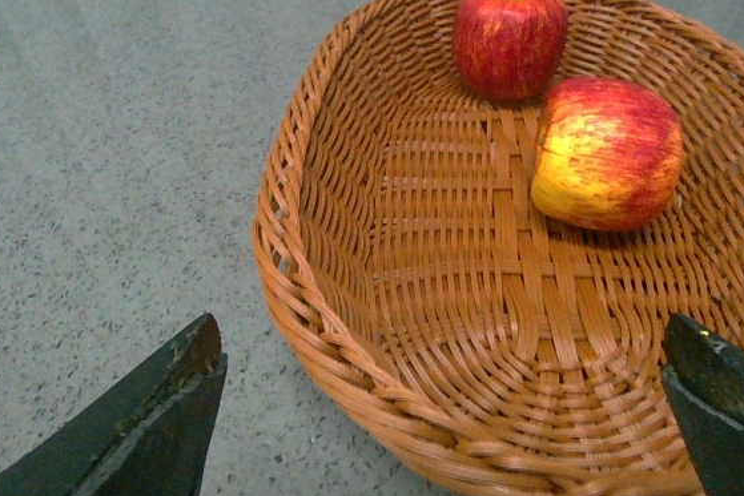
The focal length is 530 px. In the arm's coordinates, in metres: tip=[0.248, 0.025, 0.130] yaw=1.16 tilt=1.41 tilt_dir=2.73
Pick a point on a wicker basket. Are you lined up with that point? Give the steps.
Wicker basket: at (485, 334)
Spot straight below the gripper: (413, 444)
Offset right in the image ≈ 0.035 m
Offset up in the image ≈ 0.070 m
Image right, in the arm's axes = (cos(yaw), sin(yaw)) = (cos(1.16), sin(1.16)) = (0.399, 0.917)
Image up, in the arm's axes = (-sin(yaw), cos(yaw)) = (-0.917, 0.399)
Move = offset right * image right + offset up * image up = 0.035 * (0.399, 0.917) + 0.070 * (-0.917, 0.399) = (-0.050, 0.060) m
New position = tip + move = (0.248, 0.025) + (-0.050, 0.060) = (0.198, 0.085) m
Distance to move = sqrt((-0.050)^2 + 0.060^2) = 0.078 m
Lined up (within 0.02 m)? 0.078 >= 0.02, so no
